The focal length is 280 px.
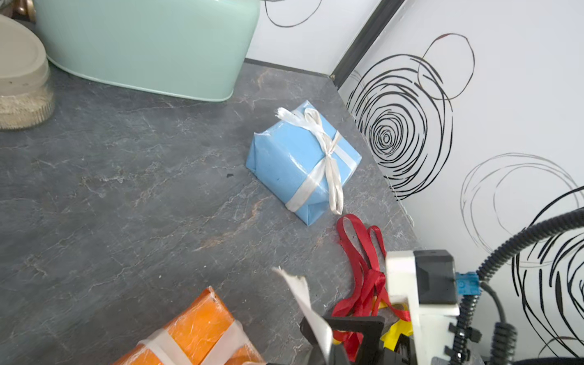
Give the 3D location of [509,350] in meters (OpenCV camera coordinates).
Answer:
(0.107, 0.077, 0.119)

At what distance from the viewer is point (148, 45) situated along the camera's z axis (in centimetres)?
36.0

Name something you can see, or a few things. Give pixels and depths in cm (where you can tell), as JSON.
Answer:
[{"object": "mint-green toaster", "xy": [139, 22], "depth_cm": 33.7}, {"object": "white satin ribbon", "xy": [306, 303]}, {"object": "light-blue ribbon-tied box", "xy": [285, 155], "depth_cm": 39.1}, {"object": "loose red ribbon", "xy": [361, 257], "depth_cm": 43.4}]

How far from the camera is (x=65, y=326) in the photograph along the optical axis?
0.859 feet

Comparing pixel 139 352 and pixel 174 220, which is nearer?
pixel 139 352

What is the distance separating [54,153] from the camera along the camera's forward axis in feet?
1.094

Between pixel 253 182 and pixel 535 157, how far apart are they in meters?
0.482

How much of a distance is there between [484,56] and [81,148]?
64.0 centimetres

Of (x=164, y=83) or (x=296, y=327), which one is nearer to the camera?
(x=296, y=327)

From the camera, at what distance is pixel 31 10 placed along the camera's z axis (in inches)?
13.61

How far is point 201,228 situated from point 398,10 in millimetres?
606

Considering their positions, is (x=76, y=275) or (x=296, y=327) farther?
(x=296, y=327)

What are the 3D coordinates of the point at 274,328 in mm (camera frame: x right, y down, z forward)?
(-20, 170, 338)

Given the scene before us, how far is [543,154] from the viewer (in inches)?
16.60

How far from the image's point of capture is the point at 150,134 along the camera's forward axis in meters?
0.399

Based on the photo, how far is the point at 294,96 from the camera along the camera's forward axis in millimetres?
603

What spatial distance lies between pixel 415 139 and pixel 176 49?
492 mm

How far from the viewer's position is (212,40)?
375mm
